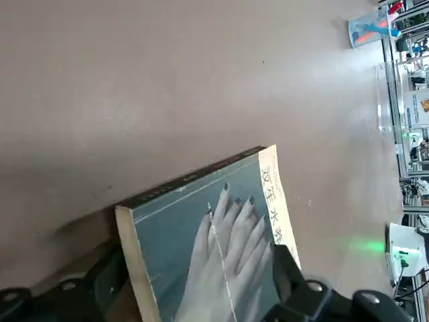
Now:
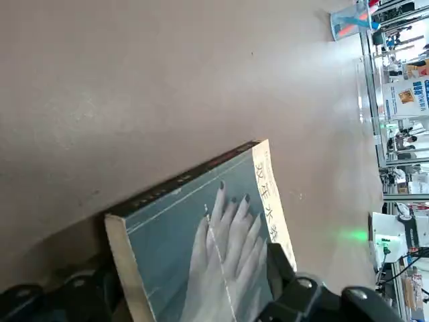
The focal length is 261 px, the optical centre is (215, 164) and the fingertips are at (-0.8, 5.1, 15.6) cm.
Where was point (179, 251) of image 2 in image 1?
[181, 244]
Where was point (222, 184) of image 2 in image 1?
[227, 185]
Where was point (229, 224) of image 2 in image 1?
[232, 223]
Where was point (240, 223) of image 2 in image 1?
[243, 223]
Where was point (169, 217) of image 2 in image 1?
[174, 211]
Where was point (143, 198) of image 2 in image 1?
[150, 194]
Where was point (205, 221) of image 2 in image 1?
[208, 218]
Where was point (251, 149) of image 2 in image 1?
[257, 153]
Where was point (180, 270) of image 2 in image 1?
[182, 261]
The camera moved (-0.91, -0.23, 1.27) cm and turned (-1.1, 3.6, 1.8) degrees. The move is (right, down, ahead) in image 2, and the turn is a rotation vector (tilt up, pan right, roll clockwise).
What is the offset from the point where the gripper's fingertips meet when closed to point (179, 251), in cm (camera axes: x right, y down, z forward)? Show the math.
In image 1: (181, 244)
Lens distortion: small
Corrected for the turn = (181, 244) rotated by (1.1, -3.6, -1.8) degrees = (167, 241)
Parallax in x = 167 - 179 = -12 px
Pixels from centre = 167 - 215 = -48 px
Depth = (focal length · move right - pixels from centre · move ahead) / parallax = (261 · (-0.91) - (-48) · 1.27) / (-12) = (-237.51 - (-60.96)) / (-12) = -176.55 / (-12) = 14.7 cm
Right of the camera = (x - centre x) · depth / focal length = (179 - 215) · 14.7 / 261 = -2.0 cm
Down from the camera = (y - centre y) · depth / focal length = (251 - 164) · 14.7 / 261 = 4.9 cm
Offset = (right, down, depth) - fingertips = (-2.0, 4.9, 14.7) - (-0.8, 5.1, 15.6) = (-1.2, -0.2, -0.9) cm
Between the fingers? yes
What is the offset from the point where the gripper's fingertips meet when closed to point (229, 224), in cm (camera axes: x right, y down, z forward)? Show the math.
In image 1: (232, 223)
Lens distortion: small
Corrected for the turn = (232, 223) rotated by (1.1, -3.6, -1.8) degrees = (217, 217)
Parallax in x = 217 - 229 = -12 px
Pixels from centre = 217 - 215 = 2 px
Depth = (focal length · move right - pixels from centre · move ahead) / parallax = (261 · (-0.91) - 2 · 1.27) / (-12) = (-237.51 - 2.54) / (-12) = -240.05 / (-12) = 20.0 cm
Right of the camera = (x - centre x) · depth / focal length = (229 - 215) · 20.0 / 261 = 1.1 cm
Down from the camera = (y - centre y) · depth / focal length = (224 - 164) · 20.0 / 261 = 4.6 cm
Offset = (right, down, depth) - fingertips = (1.1, 4.6, 20.0) - (-0.8, 5.1, 15.6) = (1.9, -0.5, 4.4) cm
Between the fingers? no
